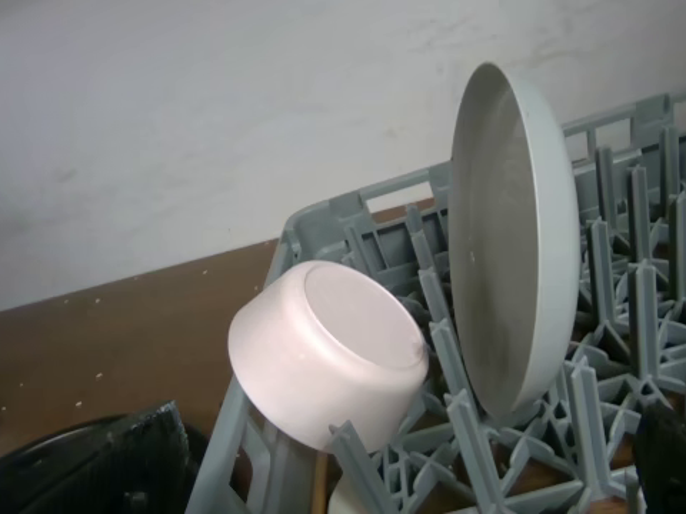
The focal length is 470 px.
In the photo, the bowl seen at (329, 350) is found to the left of the gripper.
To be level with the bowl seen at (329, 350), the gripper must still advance 110 millimetres.
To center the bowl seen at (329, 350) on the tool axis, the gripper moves 36 millimetres to the left and 61 millimetres down.
